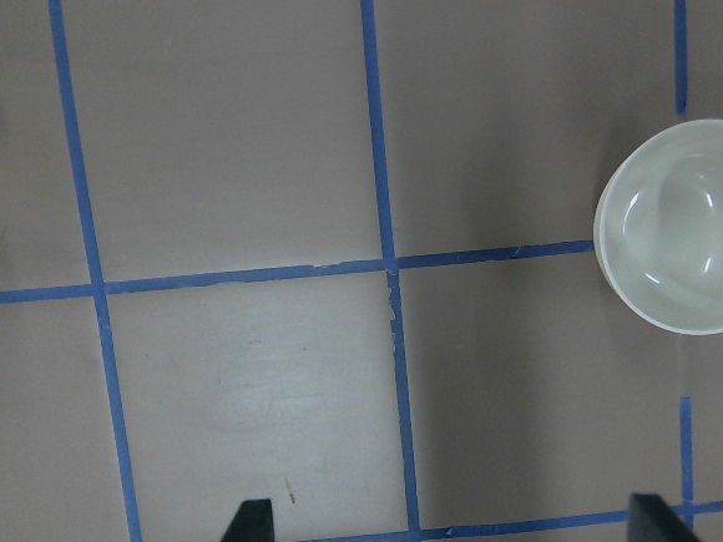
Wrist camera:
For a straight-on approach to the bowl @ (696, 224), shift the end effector 9 inches to the right and 3 inches up.
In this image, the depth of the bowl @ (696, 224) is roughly 18 inches.
